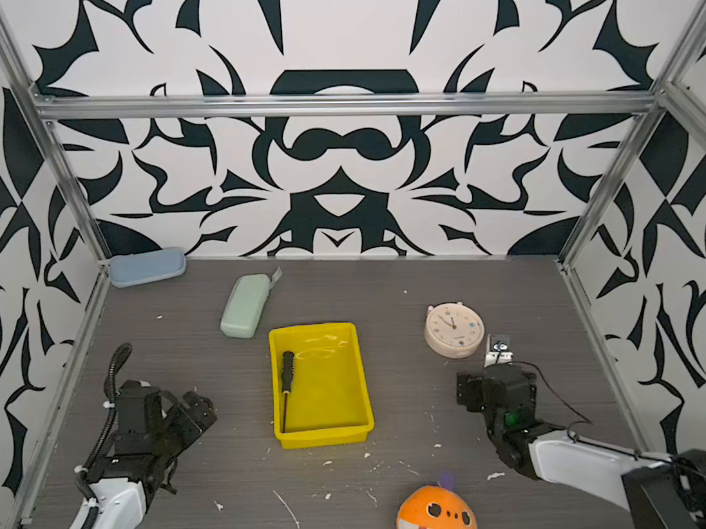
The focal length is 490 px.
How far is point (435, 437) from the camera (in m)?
0.935
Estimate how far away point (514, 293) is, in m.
1.199
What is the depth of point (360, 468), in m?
0.901
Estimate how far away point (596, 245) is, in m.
1.173
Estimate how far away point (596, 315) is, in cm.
118.2
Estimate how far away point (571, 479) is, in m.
0.600
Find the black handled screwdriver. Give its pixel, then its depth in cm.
(288, 356), 102.6 cm
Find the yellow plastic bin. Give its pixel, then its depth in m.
(319, 385), 1.016 m
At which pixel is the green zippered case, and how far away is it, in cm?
(243, 311), 108.5 cm
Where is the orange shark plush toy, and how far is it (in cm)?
(435, 521), 75.6 cm
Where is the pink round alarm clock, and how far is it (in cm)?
(452, 329), 107.0 cm
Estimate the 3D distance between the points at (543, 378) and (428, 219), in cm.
52.9
